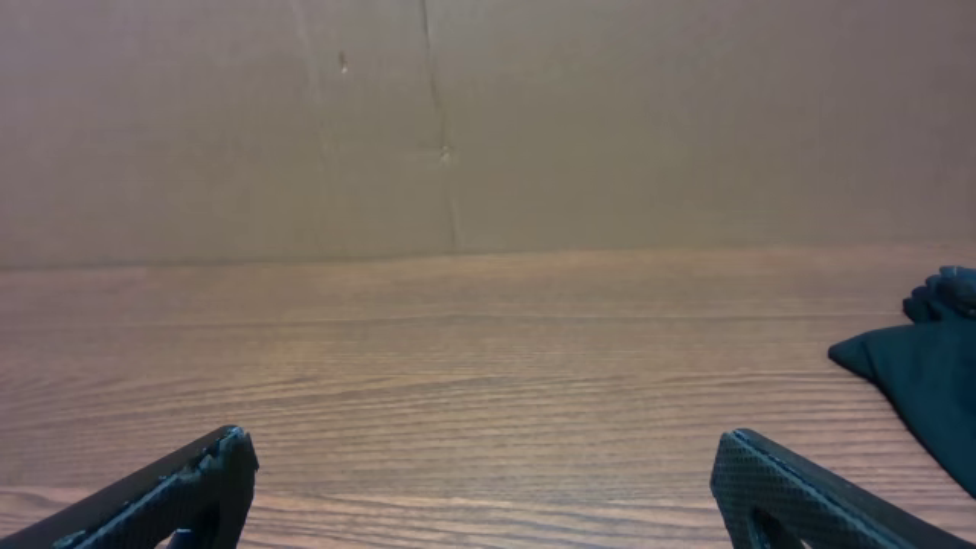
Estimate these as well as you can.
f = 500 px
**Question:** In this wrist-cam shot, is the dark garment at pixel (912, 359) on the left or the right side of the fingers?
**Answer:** Right.

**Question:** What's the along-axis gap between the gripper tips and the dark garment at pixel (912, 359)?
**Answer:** 22.6 cm.

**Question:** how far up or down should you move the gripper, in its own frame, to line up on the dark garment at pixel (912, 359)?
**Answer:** 13.2 cm down.

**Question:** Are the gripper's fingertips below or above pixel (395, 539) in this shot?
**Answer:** Above.

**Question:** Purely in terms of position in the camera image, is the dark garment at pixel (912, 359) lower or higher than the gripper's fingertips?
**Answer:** Higher.

